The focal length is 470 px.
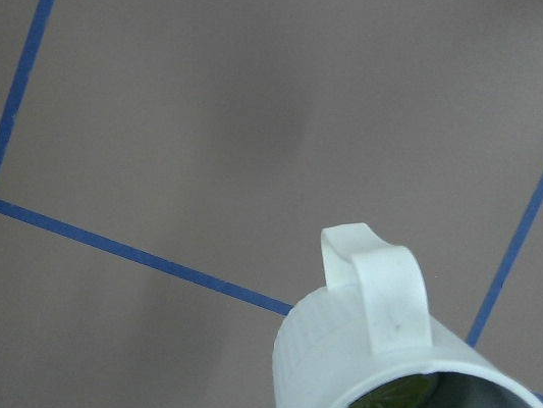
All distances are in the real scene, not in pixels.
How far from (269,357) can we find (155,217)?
0.473 ft

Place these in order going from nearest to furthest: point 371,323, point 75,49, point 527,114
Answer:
point 371,323 < point 75,49 < point 527,114

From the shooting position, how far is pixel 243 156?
35.4 centimetres

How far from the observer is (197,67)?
0.342 meters

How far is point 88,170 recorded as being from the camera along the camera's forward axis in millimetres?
347

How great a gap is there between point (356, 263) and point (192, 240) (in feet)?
0.746

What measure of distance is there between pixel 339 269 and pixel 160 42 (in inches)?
9.25

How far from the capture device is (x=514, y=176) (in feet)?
1.226

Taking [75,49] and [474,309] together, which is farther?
[474,309]

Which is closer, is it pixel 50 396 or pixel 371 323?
pixel 371 323

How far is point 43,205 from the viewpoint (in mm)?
348

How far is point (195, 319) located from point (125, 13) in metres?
0.232

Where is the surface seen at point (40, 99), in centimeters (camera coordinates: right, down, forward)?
(-16.6, -7.5, 33.6)

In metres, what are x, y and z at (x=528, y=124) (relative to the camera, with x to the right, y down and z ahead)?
(0.196, -0.060, 0.368)

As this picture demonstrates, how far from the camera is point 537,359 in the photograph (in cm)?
40.0

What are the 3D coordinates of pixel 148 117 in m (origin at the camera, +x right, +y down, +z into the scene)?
(-0.090, -0.063, 0.345)

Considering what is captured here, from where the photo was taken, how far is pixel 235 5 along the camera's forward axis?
0.337m

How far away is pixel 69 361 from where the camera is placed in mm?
368

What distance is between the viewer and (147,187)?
35.2cm

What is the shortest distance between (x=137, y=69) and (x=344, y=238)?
226 millimetres

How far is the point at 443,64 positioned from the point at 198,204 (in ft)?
0.689

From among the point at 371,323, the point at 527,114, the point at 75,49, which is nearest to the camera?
the point at 371,323

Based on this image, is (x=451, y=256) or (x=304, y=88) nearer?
(x=304, y=88)
